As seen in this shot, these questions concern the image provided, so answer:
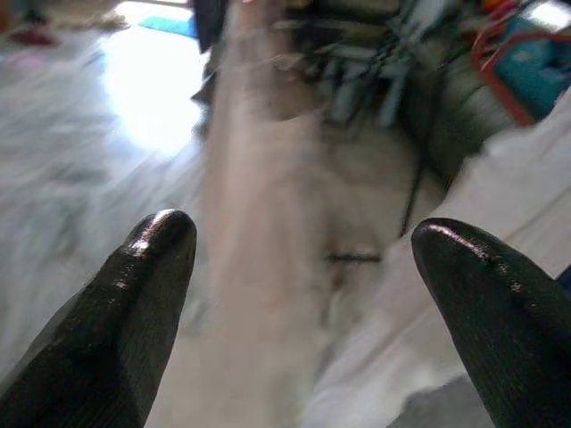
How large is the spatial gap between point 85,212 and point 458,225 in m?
1.087

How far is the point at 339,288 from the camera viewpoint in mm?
1000

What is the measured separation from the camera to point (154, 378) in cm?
7.7

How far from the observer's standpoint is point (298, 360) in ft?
2.796

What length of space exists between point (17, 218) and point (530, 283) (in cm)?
116.1

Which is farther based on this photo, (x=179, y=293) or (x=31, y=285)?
(x=31, y=285)

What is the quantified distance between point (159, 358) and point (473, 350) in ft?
0.226

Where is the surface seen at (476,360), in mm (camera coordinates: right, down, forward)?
(41, 32, 77)

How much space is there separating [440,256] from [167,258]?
67 millimetres

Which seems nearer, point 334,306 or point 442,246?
point 442,246

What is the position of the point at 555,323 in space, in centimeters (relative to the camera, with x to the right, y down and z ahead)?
(4.6, 1.9, 6.1)

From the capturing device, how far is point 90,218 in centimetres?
98.0

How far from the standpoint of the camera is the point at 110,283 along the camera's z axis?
0.215 feet

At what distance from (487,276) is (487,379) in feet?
0.070

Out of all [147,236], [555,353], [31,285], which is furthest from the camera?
[31,285]

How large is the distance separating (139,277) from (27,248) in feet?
3.420

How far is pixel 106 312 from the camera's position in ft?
0.201

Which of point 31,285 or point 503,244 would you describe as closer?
point 503,244

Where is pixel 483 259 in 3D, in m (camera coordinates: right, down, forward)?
(0.041, 0.010, 0.076)

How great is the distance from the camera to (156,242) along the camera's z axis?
7.9 centimetres

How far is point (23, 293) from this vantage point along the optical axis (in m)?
0.831

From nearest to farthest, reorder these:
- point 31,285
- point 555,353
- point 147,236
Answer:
1. point 555,353
2. point 147,236
3. point 31,285

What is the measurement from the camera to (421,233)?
10.1cm
